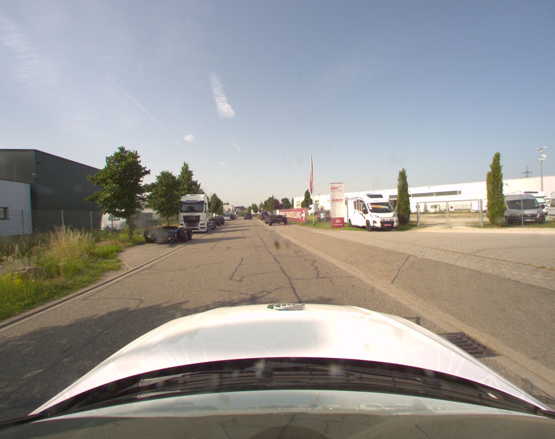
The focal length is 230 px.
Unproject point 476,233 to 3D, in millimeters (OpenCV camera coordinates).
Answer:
(10957, 746, 12555)

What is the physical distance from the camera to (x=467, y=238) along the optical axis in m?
10.5

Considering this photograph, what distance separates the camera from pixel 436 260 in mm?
6533

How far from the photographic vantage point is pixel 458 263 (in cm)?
603

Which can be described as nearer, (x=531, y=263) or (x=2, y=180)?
(x=531, y=263)

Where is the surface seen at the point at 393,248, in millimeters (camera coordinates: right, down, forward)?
(4553, 1109, 9026)

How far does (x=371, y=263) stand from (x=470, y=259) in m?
2.64

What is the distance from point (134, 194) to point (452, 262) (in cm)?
1606

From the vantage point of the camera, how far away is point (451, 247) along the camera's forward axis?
834 centimetres

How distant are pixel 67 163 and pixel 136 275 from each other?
102ft

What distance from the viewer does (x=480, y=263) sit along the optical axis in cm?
595

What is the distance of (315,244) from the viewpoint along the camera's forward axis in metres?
11.6

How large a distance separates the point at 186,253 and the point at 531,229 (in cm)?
2010

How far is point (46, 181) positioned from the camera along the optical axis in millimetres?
25166

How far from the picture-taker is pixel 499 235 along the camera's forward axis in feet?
35.9

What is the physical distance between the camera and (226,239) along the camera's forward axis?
53.2 feet

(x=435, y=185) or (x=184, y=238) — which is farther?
(x=435, y=185)

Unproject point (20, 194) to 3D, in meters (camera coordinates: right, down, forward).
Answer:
(-24.51, -2.38, 22.87)

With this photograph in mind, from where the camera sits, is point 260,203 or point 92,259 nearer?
point 92,259

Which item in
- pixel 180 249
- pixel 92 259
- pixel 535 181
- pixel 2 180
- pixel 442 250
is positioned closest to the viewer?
pixel 442 250

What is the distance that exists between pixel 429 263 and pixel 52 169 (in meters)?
35.4

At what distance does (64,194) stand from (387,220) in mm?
34459

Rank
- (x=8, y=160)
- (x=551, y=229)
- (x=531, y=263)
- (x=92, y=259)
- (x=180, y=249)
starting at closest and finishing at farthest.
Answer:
(x=531, y=263)
(x=92, y=259)
(x=180, y=249)
(x=551, y=229)
(x=8, y=160)
